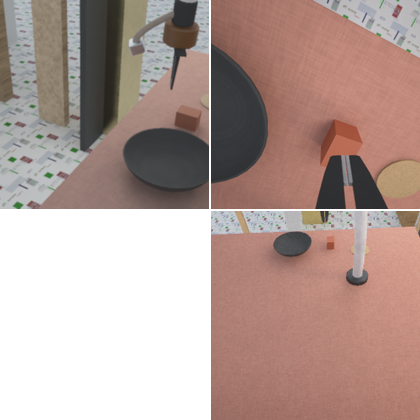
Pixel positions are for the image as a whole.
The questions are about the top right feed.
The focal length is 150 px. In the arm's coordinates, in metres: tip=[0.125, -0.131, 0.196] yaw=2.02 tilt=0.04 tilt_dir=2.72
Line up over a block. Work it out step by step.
Block: at (340, 141)
Where the gripper would land: (336, 106)
Gap right in the image ≈ 0.003 m
Gap up in the image ≈ -0.031 m
Image right, in the arm's axes = (cos(yaw), sin(yaw)) = (cos(2.02), sin(2.02)) = (-0.434, 0.901)
Image up, in the arm's axes = (-sin(yaw), cos(yaw)) = (-0.901, -0.434)
Move = gap right · image right + gap up · image up = 0.003 · (-0.434, 0.901) + (-0.031) · (-0.901, -0.434) = (0.027, 0.016) m
Target = tip + move = (0.125, -0.131) + (0.027, 0.016) = (0.152, -0.115) m
Length of the move = √(0.027² + 0.016²) = 0.031 m
Lined up to begin with (within 0.02 m)? 0.031 ≥ 0.02, so no
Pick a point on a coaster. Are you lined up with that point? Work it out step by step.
Coaster: at (401, 178)
Where the gripper would land: (336, 106)
Gap right in the image ≈ 0.114 m
Gap up in the image ≈ -0.137 m
Image right, in the arm's axes = (cos(yaw), sin(yaw)) = (cos(2.02), sin(2.02)) = (-0.434, 0.901)
Image up, in the arm's axes = (-sin(yaw), cos(yaw)) = (-0.901, -0.434)
Move = gap right · image right + gap up · image up = 0.114 · (-0.434, 0.901) + (-0.137) · (-0.901, -0.434) = (0.074, 0.162) m
Target = tip + move = (0.125, -0.131) + (0.074, 0.162) = (0.199, 0.031) m
Length of the move = √(0.074² + 0.162²) = 0.178 m
Lined up (within 0.02 m)? 0.178 ≥ 0.02, so no
